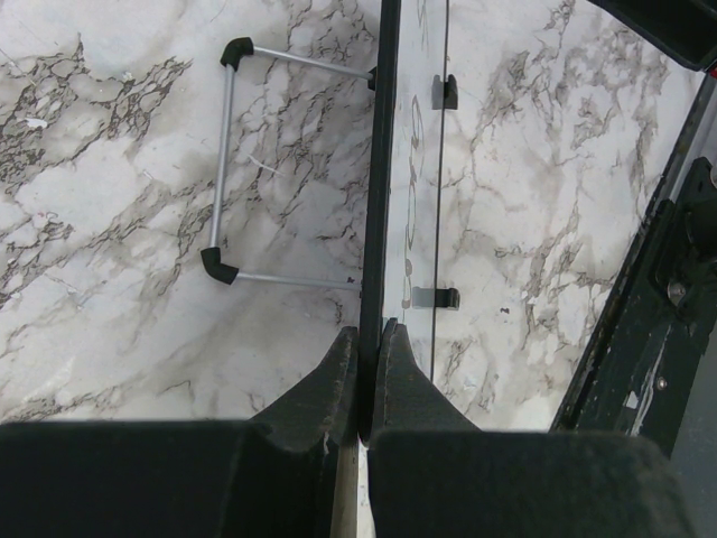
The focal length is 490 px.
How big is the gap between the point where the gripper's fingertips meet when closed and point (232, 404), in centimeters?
16.7

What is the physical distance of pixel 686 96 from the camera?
560 millimetres

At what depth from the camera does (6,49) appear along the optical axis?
267mm

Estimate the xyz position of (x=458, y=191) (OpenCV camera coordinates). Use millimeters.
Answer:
(80, -62, 382)

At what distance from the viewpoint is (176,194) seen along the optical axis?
0.954ft

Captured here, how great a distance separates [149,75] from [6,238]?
11.9 cm

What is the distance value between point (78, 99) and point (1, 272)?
0.333 ft

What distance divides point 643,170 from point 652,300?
141mm

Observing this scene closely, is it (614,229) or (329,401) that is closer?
(329,401)

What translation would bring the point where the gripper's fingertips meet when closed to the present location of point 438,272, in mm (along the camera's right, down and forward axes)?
(56, -18, 212)

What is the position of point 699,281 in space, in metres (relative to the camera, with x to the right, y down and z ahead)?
(0.366, 0.014, 0.491)

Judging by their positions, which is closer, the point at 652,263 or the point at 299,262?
the point at 299,262

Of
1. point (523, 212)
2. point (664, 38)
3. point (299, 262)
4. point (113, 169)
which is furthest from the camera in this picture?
point (523, 212)

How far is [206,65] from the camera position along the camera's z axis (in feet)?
1.022

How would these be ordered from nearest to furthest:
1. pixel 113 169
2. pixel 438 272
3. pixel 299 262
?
pixel 113 169
pixel 299 262
pixel 438 272

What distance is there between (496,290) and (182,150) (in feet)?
0.815

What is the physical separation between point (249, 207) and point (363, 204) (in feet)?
0.263

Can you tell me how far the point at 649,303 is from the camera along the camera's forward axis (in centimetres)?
46.1

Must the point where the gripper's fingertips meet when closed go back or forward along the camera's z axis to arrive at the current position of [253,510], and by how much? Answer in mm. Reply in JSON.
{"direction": "back", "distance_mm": 112}

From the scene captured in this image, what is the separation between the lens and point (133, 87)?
0.953 ft

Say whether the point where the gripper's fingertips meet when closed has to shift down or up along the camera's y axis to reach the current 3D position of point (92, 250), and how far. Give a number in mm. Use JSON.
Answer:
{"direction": "up", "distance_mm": 30}

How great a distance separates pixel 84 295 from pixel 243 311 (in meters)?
0.082

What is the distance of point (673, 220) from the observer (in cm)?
49.4

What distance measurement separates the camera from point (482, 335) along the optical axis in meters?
0.369

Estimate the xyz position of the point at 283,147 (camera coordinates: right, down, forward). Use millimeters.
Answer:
(-48, -80, 324)

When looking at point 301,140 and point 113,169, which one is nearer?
point 113,169

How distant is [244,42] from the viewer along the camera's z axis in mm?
321
